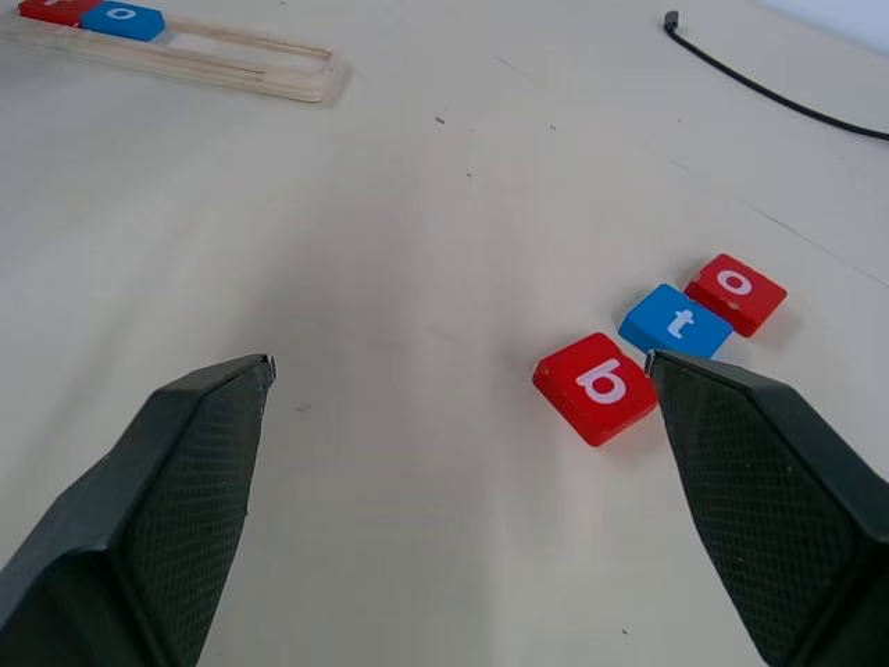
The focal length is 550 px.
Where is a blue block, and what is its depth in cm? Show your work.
Pixel: (668, 320)
Opposite edges: (638, 306), (711, 353)
Span in the image = √((711 - 638)² + (353 - 306)²) = 87 px
Actual span ≈ 3.2 cm
Depth = focal length × actual span / span in the image = 550 × 3.2 / 87 = 20.2 cm
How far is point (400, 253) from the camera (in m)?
0.233
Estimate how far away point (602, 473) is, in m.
0.177
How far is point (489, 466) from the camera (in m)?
0.175
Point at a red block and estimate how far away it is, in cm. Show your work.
Pixel: (591, 382)
Opposite edges: (563, 349), (630, 424)
Span in the image = √((630 - 563)² + (424 - 349)²) = 101 px
Actual span ≈ 3.4 cm
Depth = focal length × actual span / span in the image = 550 × 3.4 / 101 = 18.5 cm
